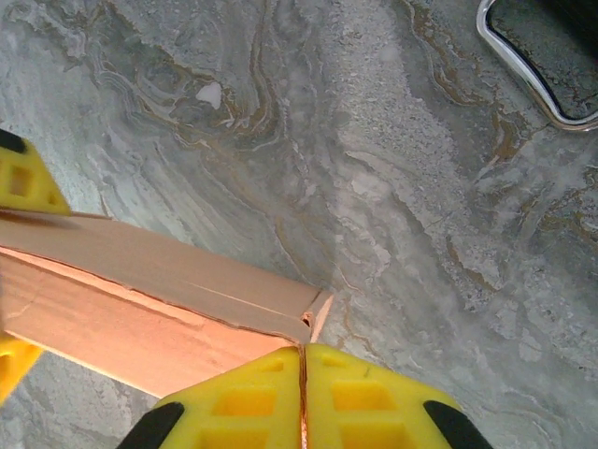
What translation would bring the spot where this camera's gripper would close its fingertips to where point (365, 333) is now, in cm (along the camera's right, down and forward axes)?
(3.7, 2.8, 11.9)

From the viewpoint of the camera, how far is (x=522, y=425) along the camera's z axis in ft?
0.619

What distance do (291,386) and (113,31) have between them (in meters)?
0.327

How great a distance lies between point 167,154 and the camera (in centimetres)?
26.1

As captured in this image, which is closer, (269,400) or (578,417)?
(269,400)

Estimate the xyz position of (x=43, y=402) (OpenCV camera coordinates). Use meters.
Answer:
(-0.173, 0.120, 0.244)

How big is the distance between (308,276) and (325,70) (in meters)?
0.140

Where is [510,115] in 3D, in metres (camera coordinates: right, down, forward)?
(0.127, -0.066, 0.219)

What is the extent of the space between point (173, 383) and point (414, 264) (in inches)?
6.05

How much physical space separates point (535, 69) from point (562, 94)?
2.3cm

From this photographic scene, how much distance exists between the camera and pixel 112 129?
10.81 inches

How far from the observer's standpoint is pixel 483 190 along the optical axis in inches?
8.44

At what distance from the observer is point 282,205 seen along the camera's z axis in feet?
0.778

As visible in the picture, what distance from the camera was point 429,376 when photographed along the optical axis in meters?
0.202

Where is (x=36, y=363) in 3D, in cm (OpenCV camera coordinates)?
(-18.2, 9.6, 25.0)

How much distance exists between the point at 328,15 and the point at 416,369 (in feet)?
0.787

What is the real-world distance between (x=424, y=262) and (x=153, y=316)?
0.160 meters

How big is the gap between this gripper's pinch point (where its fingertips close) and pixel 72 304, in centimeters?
7.0

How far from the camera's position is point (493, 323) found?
200mm

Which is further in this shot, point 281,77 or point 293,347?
point 281,77

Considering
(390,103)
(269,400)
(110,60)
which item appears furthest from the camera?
(110,60)

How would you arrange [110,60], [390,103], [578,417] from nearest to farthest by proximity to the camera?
1. [578,417]
2. [390,103]
3. [110,60]

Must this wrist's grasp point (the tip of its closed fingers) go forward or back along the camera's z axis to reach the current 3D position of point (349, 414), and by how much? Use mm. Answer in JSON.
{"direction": "back", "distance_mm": 33}

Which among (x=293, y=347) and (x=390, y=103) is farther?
(x=390, y=103)

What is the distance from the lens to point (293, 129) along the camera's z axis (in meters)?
0.245

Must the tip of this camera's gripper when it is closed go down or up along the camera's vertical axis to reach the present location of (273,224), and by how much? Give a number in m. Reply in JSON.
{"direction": "up", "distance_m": 0.035}

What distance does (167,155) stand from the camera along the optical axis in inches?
10.27
